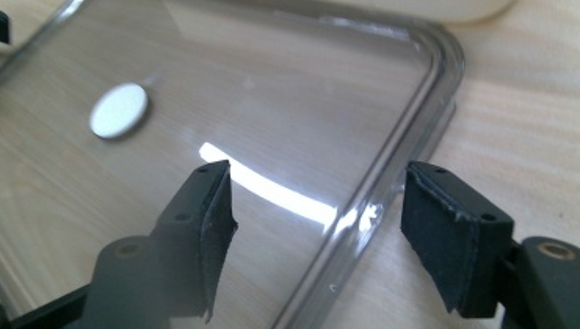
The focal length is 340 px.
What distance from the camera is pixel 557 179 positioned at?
11.0 cm

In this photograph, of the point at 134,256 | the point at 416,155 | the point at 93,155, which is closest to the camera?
the point at 134,256

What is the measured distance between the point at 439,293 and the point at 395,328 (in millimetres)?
17

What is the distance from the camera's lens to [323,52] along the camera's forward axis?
16.8 cm

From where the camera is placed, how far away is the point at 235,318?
0.388 ft

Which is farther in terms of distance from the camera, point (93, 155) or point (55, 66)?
point (55, 66)

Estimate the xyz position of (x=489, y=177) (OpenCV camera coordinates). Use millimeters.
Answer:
(68, 5, 116)

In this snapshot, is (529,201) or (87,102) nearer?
(529,201)

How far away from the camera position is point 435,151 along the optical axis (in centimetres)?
12.7

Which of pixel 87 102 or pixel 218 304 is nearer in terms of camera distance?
pixel 218 304

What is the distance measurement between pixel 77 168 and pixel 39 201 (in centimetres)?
2.6

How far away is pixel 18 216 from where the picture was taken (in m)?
0.180

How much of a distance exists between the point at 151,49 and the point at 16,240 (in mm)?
132

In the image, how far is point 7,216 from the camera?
0.183 m

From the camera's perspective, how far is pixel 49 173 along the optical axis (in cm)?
18.9

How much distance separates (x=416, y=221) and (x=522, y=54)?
0.315 ft

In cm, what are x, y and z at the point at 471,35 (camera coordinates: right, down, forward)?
(7.8, -5.6, 14.7)

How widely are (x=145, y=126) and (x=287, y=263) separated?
0.113 m

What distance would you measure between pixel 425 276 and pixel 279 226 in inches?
2.11

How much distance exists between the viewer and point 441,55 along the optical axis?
0.147m

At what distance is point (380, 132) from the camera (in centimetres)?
13.8

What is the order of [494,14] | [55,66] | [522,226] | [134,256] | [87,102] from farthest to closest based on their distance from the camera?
[55,66] > [87,102] > [494,14] > [522,226] > [134,256]

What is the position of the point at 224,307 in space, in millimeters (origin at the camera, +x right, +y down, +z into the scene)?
(-23, 51, 122)
